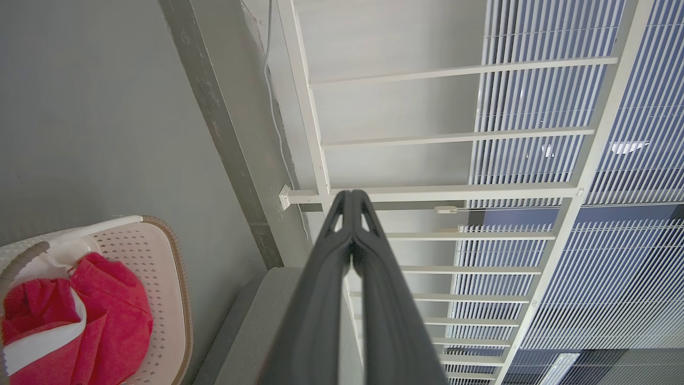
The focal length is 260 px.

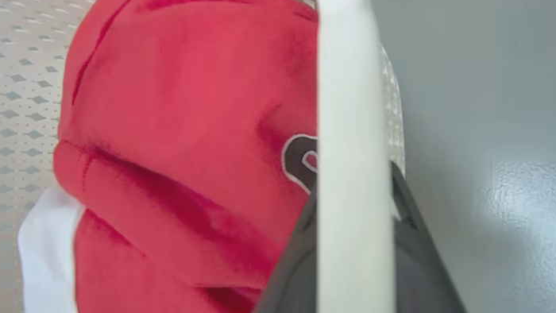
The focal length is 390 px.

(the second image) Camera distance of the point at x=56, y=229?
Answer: 19.1 centimetres.
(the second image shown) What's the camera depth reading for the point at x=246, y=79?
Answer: 14.4 centimetres.
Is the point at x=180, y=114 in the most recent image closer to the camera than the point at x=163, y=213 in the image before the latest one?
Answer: Yes.
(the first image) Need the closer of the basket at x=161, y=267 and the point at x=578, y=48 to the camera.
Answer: The basket at x=161, y=267.
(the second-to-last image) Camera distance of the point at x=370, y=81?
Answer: 71.0 centimetres.
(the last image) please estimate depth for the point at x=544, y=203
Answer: 22.8 centimetres.
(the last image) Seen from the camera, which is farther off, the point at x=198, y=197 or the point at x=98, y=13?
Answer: The point at x=98, y=13.
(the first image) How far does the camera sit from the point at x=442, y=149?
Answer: 105.0 centimetres.
